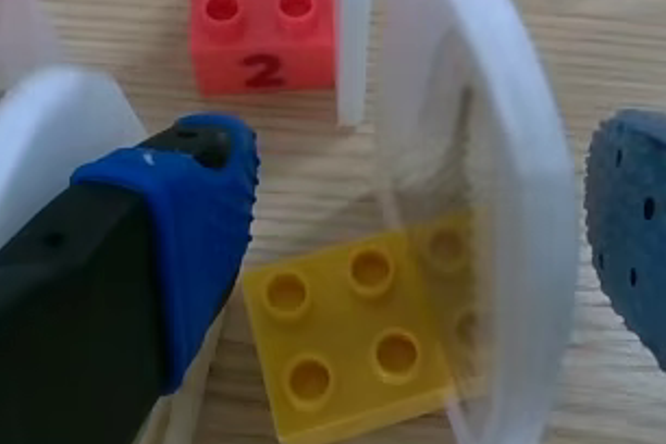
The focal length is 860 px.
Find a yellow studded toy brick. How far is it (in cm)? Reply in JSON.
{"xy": [349, 340], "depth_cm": 14.8}
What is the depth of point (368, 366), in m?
0.145
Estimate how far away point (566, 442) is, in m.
0.165
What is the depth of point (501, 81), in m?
0.096
